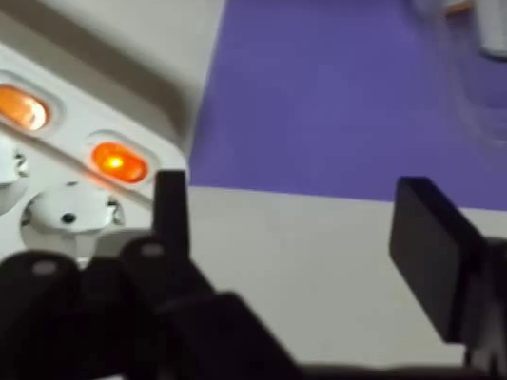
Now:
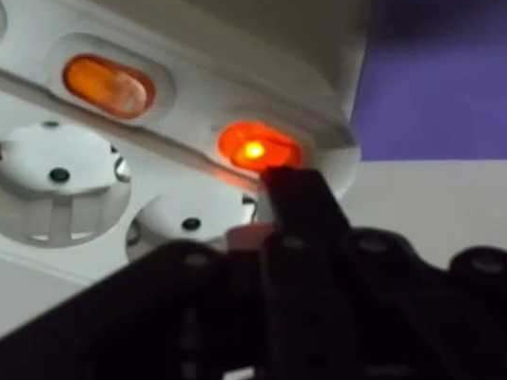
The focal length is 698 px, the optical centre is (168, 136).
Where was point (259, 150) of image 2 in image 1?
[118, 163]
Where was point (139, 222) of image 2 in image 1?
[30, 210]
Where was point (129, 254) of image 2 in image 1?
[21, 233]
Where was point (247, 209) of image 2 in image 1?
[110, 209]
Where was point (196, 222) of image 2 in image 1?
[72, 217]
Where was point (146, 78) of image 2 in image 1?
[45, 104]
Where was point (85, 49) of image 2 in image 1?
[5, 81]
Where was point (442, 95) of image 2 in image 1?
[251, 141]
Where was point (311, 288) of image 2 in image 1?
on the gripper
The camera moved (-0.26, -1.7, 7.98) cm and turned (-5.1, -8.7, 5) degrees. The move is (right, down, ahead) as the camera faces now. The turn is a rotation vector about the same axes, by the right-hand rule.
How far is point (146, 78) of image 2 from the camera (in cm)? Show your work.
In image 1: (45, 104)
Lens distortion: small
With the camera's turn undone = (45, 104) rotated by (5.1, 8.7, -5) degrees = (147, 48)
Disparity in y = 48 - 78 = -30 px
Pixels from centre = 48 - 136 = -88 px
Depth = (focal length * move down - pixels from centre * move ahead) / disparity = (698 * (-1.7) - (-88) * 7.98) / (-30) = (-1186.6 - (-702.24)) / (-30) = -484.36 / (-30) = 16.1 cm
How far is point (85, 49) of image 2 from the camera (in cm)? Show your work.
In image 1: (5, 81)
Lens distortion: small
With the camera's turn undone = (5, 81) rotated by (5.1, 8.7, -5) degrees = (106, 30)
Disparity in x = 106 - 85 = 21 px
Pixels from centre = 106 - 168 = -62 px
Depth = (focal length * move right - pixels from centre * move ahead) / disparity = (698 * (-0.26) - (-62) * 7.98) / 21 = (-181.48 - (-494.76)) / 21 = 313.28 / 21 = 14.9 cm
